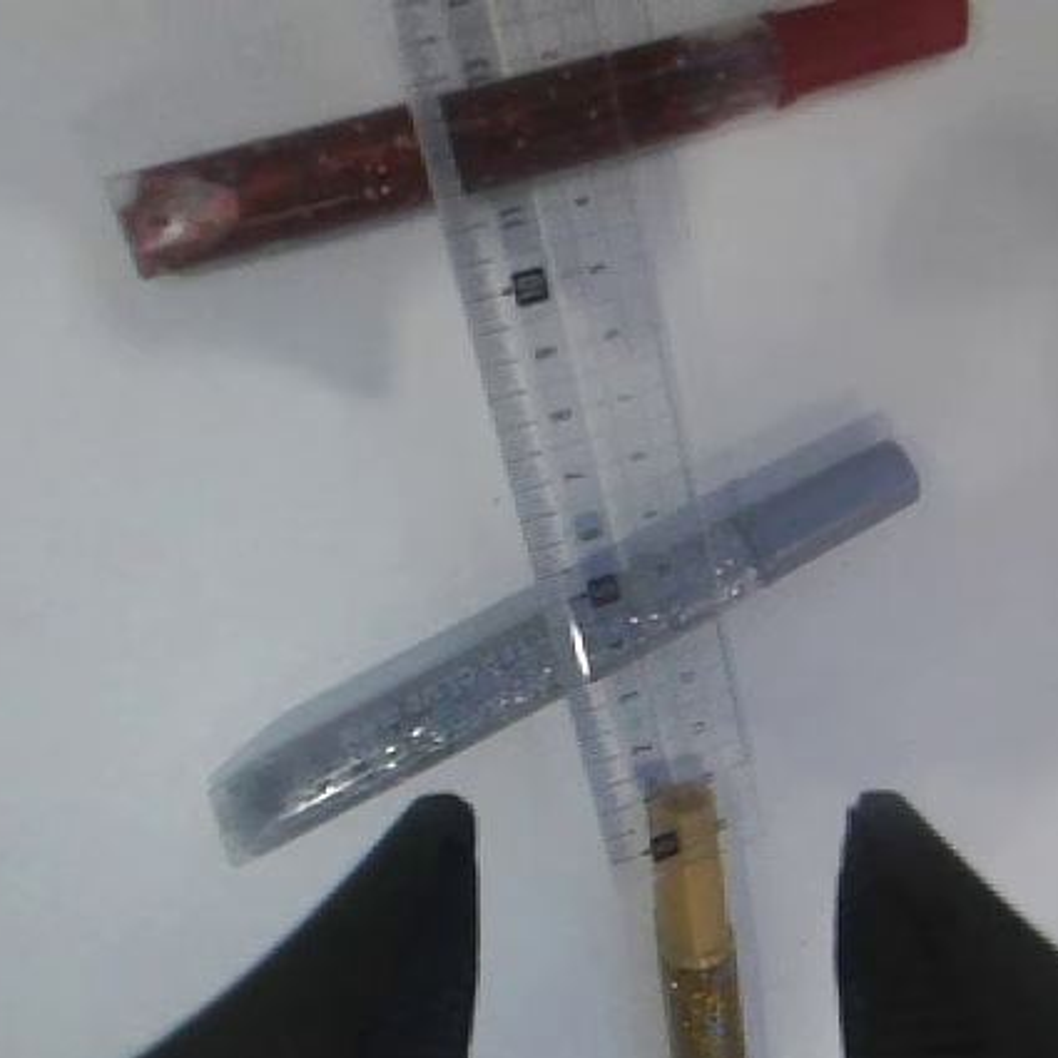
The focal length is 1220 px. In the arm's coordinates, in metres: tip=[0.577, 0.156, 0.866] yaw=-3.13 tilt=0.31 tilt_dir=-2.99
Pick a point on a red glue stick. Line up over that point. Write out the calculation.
Red glue stick: pixel (538, 138)
Where the gripper would land: (482, 572)
Gap right in the picture ≈ 0.010 m
Gap up in the picture ≈ 0.069 m
Picture right, in the arm's axes = (cos(yaw), sin(yaw)) = (cos(-3.13), sin(-3.13)) = (-1.000, -0.012)
Picture up, in the arm's axes = (-sin(yaw), cos(yaw)) = (0.012, -1.000)
Move = gap right × picture right + gap up × picture up = 0.010 × (-1.000, -0.012) + 0.069 × (0.012, -1.000) = (-0.009, -0.069) m
New position = tip + move = (0.577, 0.156) + (-0.009, -0.069) = (0.568, 0.087) m
Length of the move = √((-0.009)² + (-0.069)²) = 0.070 m
Lined up before moving (within 0.02 m)? 0.070 ≥ 0.02, so no
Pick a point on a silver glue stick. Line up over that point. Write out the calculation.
Silver glue stick: pixel (563, 648)
Where the gripper would land: (482, 572)
Gap right in the picture ≈ 0.012 m
Gap up in the picture ≈ -0.012 m
Picture right, in the arm's axes = (cos(yaw), sin(yaw)) = (cos(-3.13), sin(-3.13)) = (-1.000, -0.012)
Picture up, in the arm's axes = (-sin(yaw), cos(yaw)) = (0.012, -1.000)
Move = gap right × picture right + gap up × picture up = 0.012 × (-1.000, -0.012) + (-0.012) × (0.012, -1.000) = (-0.012, 0.012) m
New position = tip + move = (0.577, 0.156) + (-0.012, 0.012) = (0.565, 0.168) m
Length of the move = √((-0.012)² + 0.012²) = 0.017 m
Lined up before moving (within 0.02 m)? 0.017 < 0.02, so yes
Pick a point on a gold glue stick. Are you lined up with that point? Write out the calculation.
Gold glue stick: pixel (700, 999)
Where the gripper would land: (482, 572)
Gap right in the picture ≈ 0.036 m
Gap up in the picture ≈ -0.085 m
Picture right, in the arm's axes = (cos(yaw), sin(yaw)) = (cos(-3.13), sin(-3.13)) = (-1.000, -0.012)
Picture up, in the arm's axes = (-sin(yaw), cos(yaw)) = (0.012, -1.000)
Move = gap right × picture right + gap up × picture up = 0.036 × (-1.000, -0.012) + (-0.085) × (0.012, -1.000) = (-0.037, 0.085) m
New position = tip + move = (0.577, 0.156) + (-0.037, 0.085) = (0.540, 0.241) m
Length of the move = √((-0.037)² + 0.085²) = 0.093 m
Lined up (within 0.02 m)? 0.093 ≥ 0.02, so no
